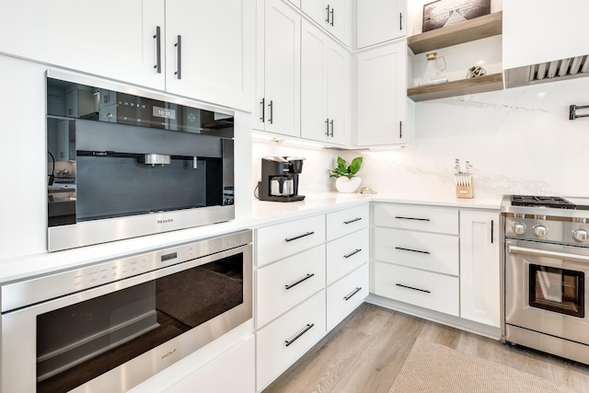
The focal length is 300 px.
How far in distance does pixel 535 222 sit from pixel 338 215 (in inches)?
46.3

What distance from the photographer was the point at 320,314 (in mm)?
1865

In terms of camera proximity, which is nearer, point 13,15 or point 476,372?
point 13,15

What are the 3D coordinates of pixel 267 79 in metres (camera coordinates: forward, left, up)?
(1.86, 0.17, 0.73)

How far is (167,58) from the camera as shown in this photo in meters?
1.10

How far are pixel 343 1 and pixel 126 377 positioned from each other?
298 cm

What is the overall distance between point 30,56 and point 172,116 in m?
0.41

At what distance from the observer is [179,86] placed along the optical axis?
3.72ft

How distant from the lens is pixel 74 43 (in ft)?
2.85

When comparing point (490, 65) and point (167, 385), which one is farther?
point (490, 65)

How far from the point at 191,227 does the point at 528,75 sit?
251 centimetres

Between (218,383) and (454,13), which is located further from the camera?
(454,13)

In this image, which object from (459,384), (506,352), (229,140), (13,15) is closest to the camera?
(13,15)

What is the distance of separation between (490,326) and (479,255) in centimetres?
49

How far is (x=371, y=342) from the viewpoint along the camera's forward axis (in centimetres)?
200

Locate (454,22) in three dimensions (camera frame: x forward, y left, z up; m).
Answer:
(2.44, -1.31, 1.43)

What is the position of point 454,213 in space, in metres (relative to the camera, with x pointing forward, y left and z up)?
(2.10, -1.13, -0.12)

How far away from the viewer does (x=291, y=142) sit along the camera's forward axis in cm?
246

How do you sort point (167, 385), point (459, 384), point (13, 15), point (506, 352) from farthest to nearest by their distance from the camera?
point (506, 352), point (459, 384), point (167, 385), point (13, 15)

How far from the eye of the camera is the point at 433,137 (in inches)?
107

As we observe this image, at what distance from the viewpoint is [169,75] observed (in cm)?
111

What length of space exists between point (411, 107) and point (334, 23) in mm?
989

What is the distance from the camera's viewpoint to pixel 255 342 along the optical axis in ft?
4.60
